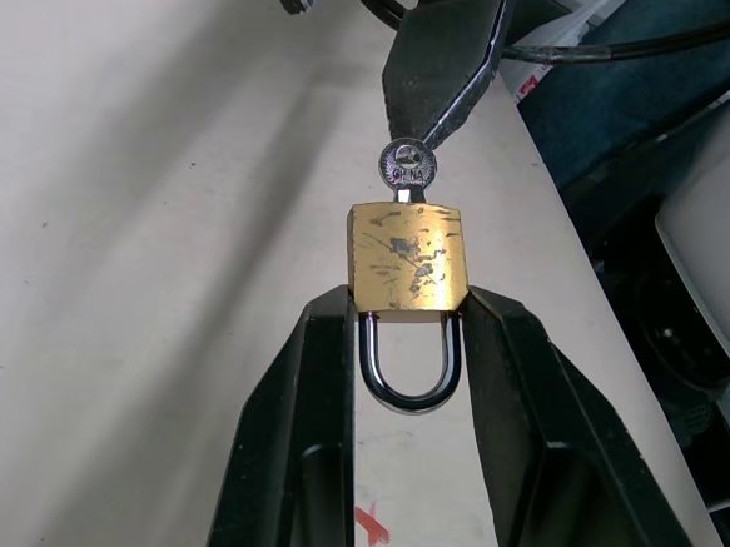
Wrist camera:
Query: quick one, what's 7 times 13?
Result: 7 times 13 is 91.
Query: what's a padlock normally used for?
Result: It's used to lock things like gates, lockers or boxes so they can't be opened without the key.
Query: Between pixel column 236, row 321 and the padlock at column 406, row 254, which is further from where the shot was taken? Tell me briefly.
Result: Farther: pixel column 236, row 321
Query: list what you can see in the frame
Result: A brass padlock with a key in it, black gripper fingers, a pale work surface, a black cable and some dark clutter off to the right.
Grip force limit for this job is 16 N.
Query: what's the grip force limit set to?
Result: The grip force limit is 16 N.
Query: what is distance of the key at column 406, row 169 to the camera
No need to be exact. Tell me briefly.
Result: 10 cm, roughly.
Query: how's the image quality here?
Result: A bit grainy, soft shadows, fairly clear
